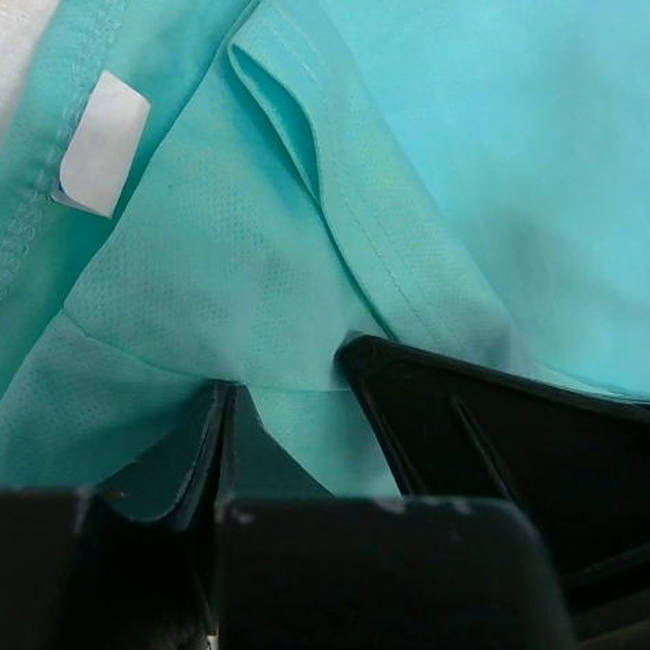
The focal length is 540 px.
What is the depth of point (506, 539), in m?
0.032
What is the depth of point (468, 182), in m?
0.188
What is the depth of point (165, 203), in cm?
12.8
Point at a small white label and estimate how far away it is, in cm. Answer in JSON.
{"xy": [99, 161], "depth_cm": 11.9}
